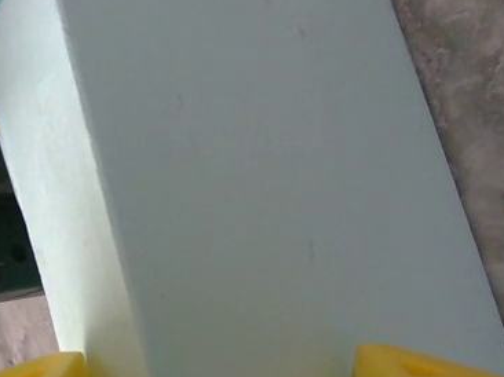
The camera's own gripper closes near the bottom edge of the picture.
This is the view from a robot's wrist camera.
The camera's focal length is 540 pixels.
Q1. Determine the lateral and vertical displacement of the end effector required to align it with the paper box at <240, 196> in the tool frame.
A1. right: 3 mm, up: 29 mm

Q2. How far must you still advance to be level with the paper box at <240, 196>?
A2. 12 mm

